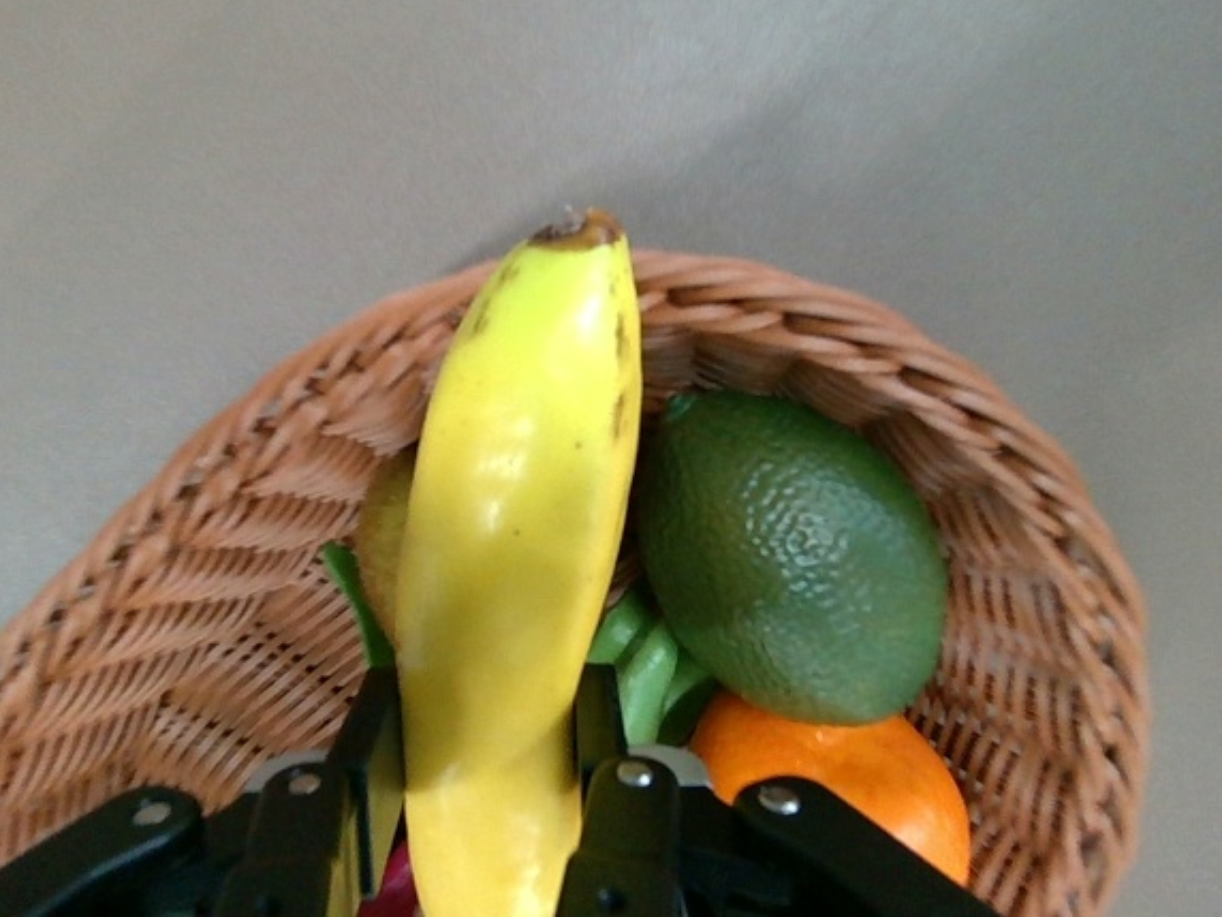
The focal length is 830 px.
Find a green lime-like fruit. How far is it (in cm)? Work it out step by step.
Pixel: (787, 541)
Opposite edges: (636, 534), (946, 583)
Span in the image = √((946 − 636)² + (583 − 534)²) = 314 px
Actual span ≈ 6.8 cm
Depth = focal length × actual span ÷ span in the image = 830 × 6.8 ÷ 314 = 18.0 cm
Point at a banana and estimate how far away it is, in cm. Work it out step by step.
Pixel: (511, 533)
Opposite edges: (403, 546), (610, 577)
Span in the image = √((610 − 403)² + (577 − 546)²) = 209 px
Actual span ≈ 3.5 cm
Depth = focal length × actual span ÷ span in the image = 830 × 3.5 ÷ 209 = 13.9 cm
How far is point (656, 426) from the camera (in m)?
0.196
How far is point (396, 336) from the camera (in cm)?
17.6
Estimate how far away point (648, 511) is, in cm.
18.8
